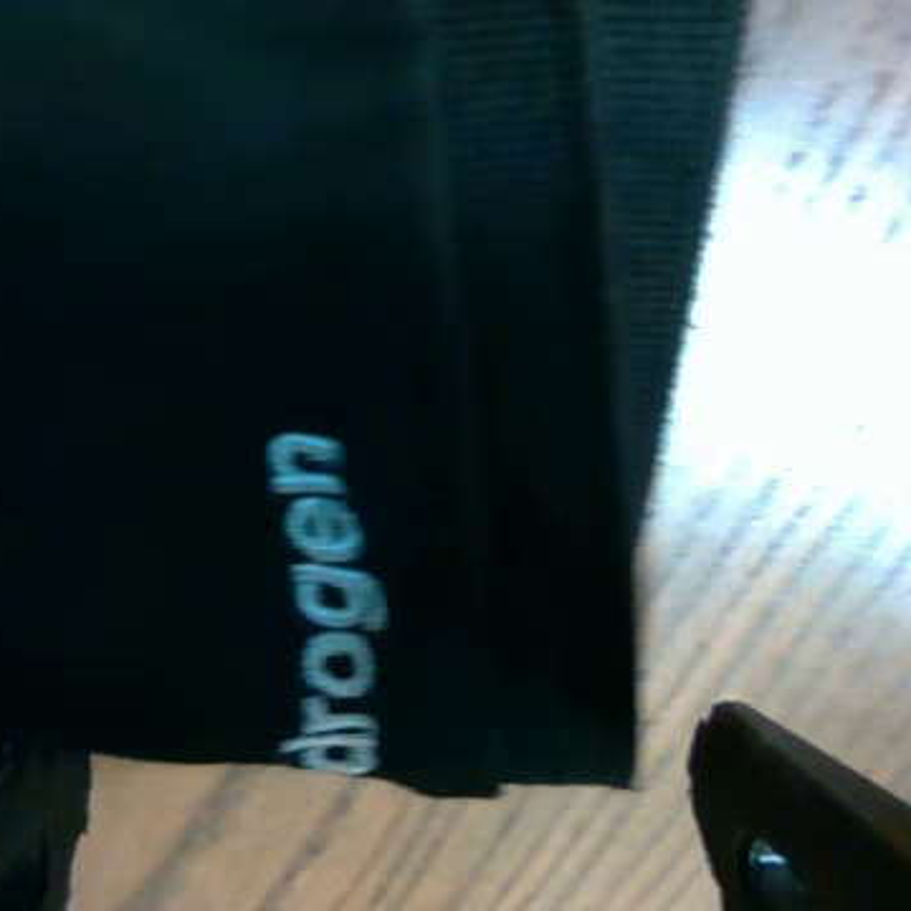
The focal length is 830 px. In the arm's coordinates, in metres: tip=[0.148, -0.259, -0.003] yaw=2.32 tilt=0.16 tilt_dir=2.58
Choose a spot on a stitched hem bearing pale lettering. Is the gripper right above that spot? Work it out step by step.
Stitched hem bearing pale lettering: at (315, 595)
Going straight down, the gripper lands at: (384, 747)
Gap right in the image ≈ -0.008 m
Gap up in the image ≈ 0.025 m
Image right, in the arm's axes = (cos(yaw), sin(yaw)) = (cos(2.32), sin(2.32)) = (-0.681, 0.732)
Image up, in the arm's axes = (-sin(yaw), cos(yaw)) = (-0.732, -0.681)
Move = gap right * image right + gap up * image up = -0.008 * (-0.681, 0.732) + 0.025 * (-0.732, -0.681) = (-0.013, -0.023) m
Goal = tip + move = (0.148, -0.259) + (-0.013, -0.023) = (0.135, -0.282) m
Distance to move = sqrt((-0.013)^2 + (-0.023)^2) = 0.026 m
Lined up (within 0.02 m)? 0.026 >= 0.02, so no
